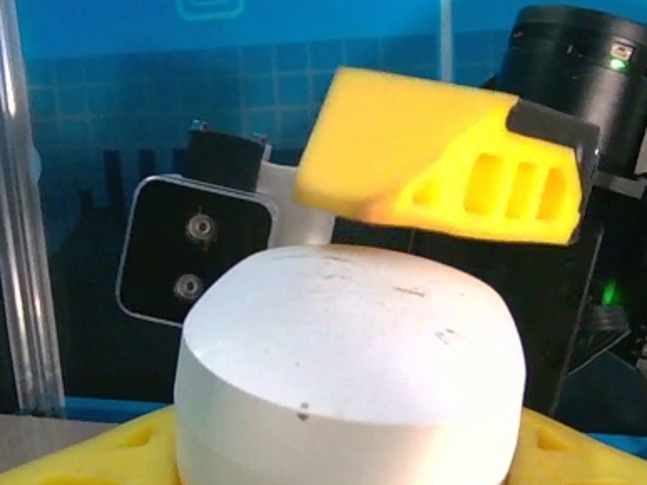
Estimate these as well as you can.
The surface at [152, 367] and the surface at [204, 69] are 359 millimetres apart.
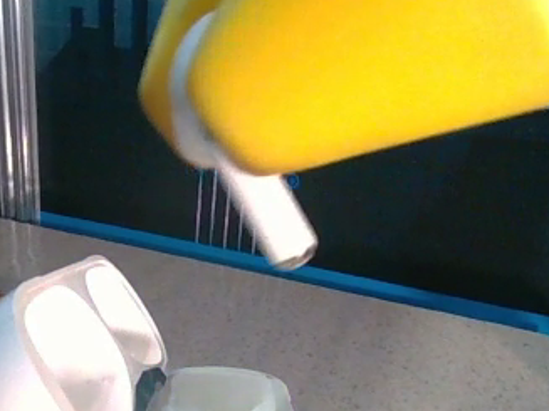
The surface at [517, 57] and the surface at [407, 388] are 493 millimetres apart.
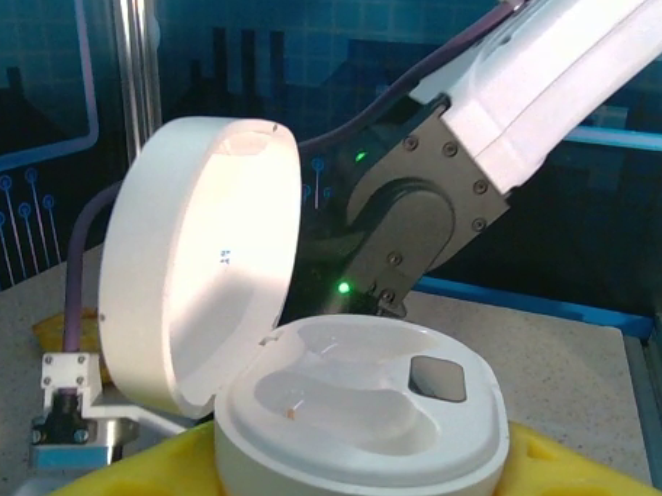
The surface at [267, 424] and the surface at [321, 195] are 732 millimetres apart.
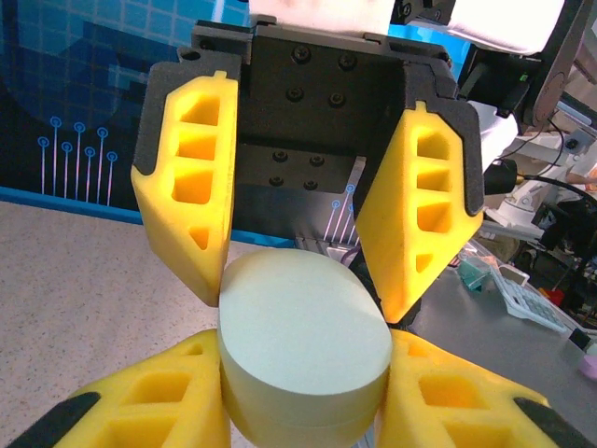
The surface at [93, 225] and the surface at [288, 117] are 557 millimetres apart.
